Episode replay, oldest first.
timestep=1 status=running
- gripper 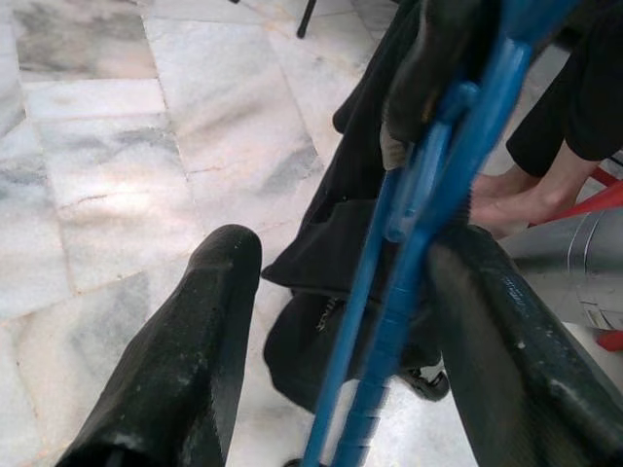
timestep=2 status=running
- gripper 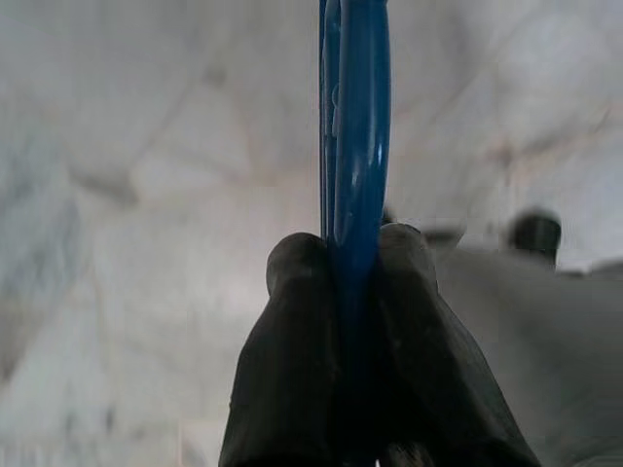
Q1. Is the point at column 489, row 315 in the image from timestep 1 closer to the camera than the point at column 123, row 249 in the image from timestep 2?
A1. Yep.

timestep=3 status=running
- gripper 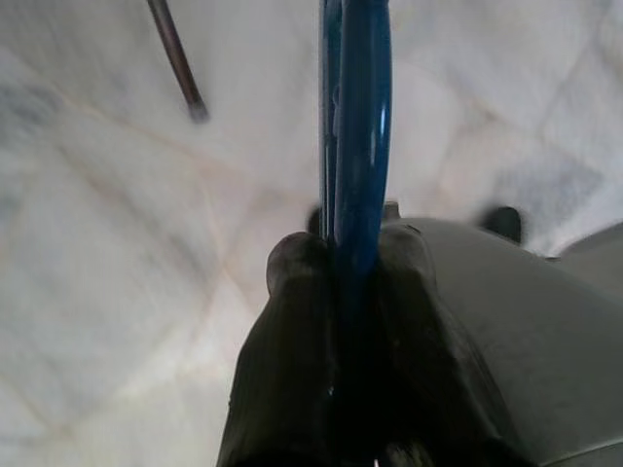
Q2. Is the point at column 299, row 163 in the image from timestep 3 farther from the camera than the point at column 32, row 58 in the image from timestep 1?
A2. Nope.

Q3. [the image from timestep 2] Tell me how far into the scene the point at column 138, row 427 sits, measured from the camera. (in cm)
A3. 66.5 centimetres.

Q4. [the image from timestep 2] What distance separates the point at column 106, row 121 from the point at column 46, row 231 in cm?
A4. 19.9 centimetres.

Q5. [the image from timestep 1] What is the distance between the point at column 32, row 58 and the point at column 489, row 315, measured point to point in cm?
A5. 126.3 centimetres.

